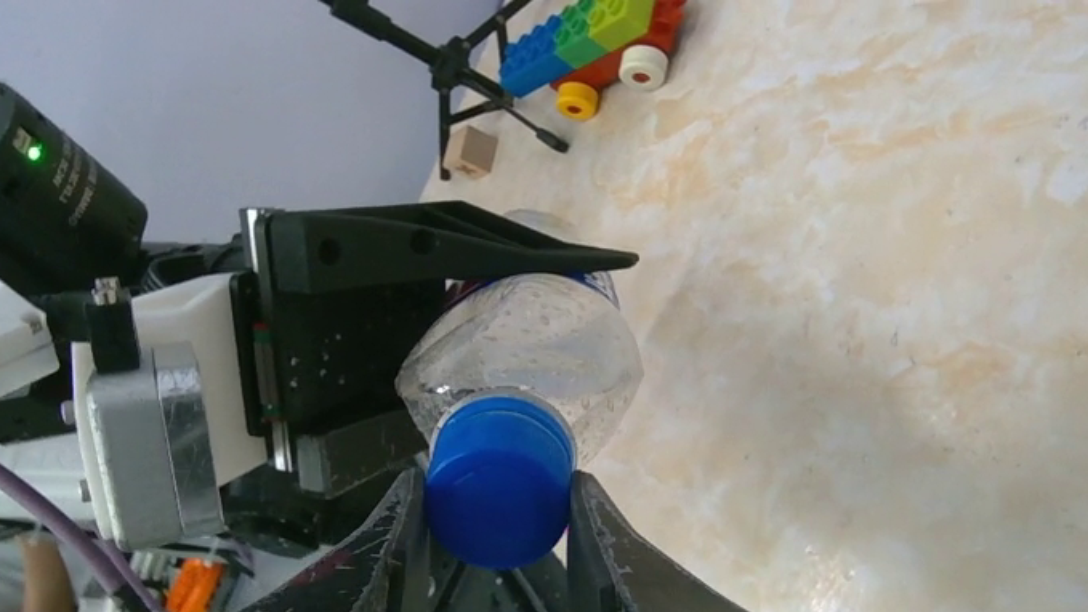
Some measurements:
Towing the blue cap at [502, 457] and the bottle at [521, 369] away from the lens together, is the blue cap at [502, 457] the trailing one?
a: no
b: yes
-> b
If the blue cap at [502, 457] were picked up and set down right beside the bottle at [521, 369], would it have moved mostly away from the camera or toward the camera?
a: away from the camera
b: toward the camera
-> a
